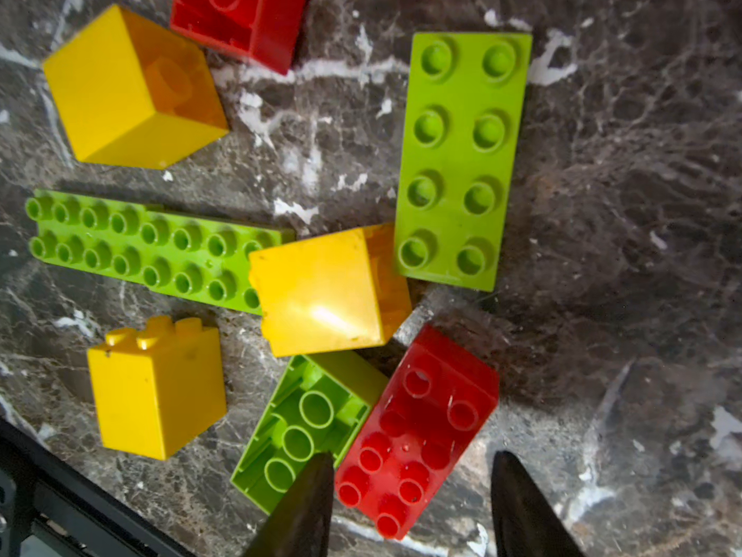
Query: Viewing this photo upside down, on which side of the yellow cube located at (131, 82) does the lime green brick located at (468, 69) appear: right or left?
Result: left
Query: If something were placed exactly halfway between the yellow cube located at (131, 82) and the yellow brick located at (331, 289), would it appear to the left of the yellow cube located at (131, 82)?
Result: no
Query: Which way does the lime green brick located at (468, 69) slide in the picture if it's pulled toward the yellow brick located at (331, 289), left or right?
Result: left
